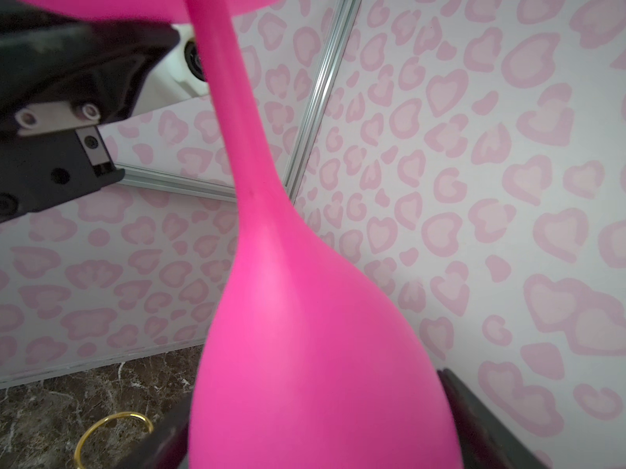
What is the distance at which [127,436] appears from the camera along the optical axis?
485 mm

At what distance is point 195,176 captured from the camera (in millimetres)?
591

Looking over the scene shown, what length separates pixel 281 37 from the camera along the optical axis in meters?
0.57

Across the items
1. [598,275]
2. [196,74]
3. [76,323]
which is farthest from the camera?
[76,323]

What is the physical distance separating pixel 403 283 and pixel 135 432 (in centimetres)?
55.3

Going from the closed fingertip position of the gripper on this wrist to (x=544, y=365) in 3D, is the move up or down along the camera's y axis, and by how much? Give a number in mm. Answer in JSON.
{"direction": "down", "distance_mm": 112}

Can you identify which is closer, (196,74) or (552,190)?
(196,74)

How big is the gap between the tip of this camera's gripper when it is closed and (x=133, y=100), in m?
0.14

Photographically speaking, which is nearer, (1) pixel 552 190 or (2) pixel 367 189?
(1) pixel 552 190

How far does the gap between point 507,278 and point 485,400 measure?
17.4 centimetres

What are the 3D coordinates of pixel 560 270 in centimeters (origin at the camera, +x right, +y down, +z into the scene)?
(32.5, 4.4, 32.5)

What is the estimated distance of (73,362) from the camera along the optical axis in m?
0.61

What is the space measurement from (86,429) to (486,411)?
0.66 metres

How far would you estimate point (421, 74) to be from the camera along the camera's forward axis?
1.590ft

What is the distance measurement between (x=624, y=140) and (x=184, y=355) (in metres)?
0.87

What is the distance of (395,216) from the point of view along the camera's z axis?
0.51 meters

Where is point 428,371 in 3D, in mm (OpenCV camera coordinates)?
(31, 34, 68)

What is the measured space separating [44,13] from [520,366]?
0.50m

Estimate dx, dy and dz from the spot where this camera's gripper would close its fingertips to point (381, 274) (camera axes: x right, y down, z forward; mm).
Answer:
(134, 25, 426)

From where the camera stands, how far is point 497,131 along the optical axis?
390mm

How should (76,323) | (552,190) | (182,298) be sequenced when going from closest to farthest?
(552,190) → (76,323) → (182,298)

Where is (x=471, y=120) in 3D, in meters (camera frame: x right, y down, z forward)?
(0.261, -0.175, 0.418)

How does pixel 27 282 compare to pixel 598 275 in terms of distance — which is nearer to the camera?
pixel 598 275

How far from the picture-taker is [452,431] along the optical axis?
0.213 ft

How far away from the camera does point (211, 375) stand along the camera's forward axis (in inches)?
2.26

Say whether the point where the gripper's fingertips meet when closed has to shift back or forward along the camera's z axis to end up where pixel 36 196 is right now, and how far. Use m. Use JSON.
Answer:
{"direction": "forward", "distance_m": 0.024}

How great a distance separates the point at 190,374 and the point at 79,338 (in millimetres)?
244
